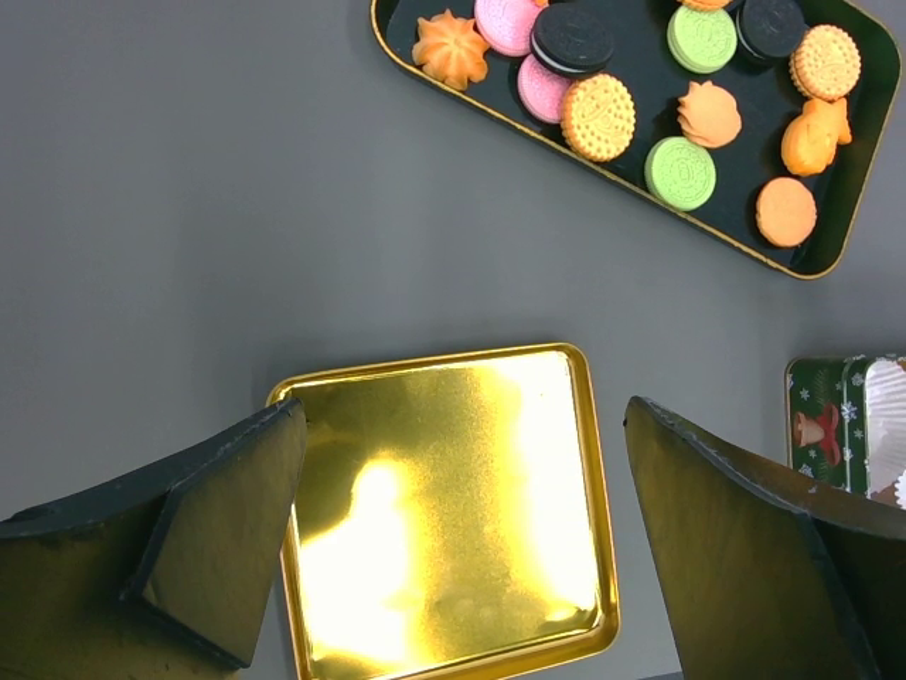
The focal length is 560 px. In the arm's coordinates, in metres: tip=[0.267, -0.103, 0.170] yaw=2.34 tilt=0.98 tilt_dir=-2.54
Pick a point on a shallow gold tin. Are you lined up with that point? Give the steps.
Shallow gold tin: pixel (448, 548)
Where the gripper would land if it went straight down: (399, 400)
Error right in the picture: about 0.028 m
Error up in the picture: about -0.082 m
Picture right, in the arm's axes = (cos(yaw), sin(yaw)) = (cos(2.34), sin(2.34)) = (-0.696, 0.718)
Picture up, in the arm's axes = (-sin(yaw), cos(yaw)) = (-0.718, -0.696)
Move = error right * picture right + error up * picture up = 0.028 * (-0.696, 0.718) + (-0.082) * (-0.718, -0.696) = (0.039, 0.077) m
New position = tip + move = (0.267, -0.103) + (0.039, 0.077) = (0.306, -0.026) m
Length of the move = sqrt(0.039^2 + 0.077^2) = 0.086 m
Lined up (within 0.02 m)? 0.086 >= 0.02, so no
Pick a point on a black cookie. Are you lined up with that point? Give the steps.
Black cookie: pixel (772, 27)
Where the gripper would land if it went straight down: (399, 400)
Error right in the picture: about 0.227 m
Error up in the picture: about 0.230 m
Picture right, in the arm's axes = (cos(yaw), sin(yaw)) = (cos(2.34), sin(2.34)) = (-0.696, 0.718)
Picture up, in the arm's axes = (-sin(yaw), cos(yaw)) = (-0.718, -0.696)
Move = error right * picture right + error up * picture up = 0.227 * (-0.696, 0.718) + 0.230 * (-0.718, -0.696) = (-0.323, 0.003) m
New position = tip + move = (0.267, -0.103) + (-0.323, 0.003) = (-0.056, -0.100) m
Length of the move = sqrt((-0.323)^2 + 0.003^2) = 0.323 m
Lined up (within 0.02 m)? 0.323 >= 0.02, so no
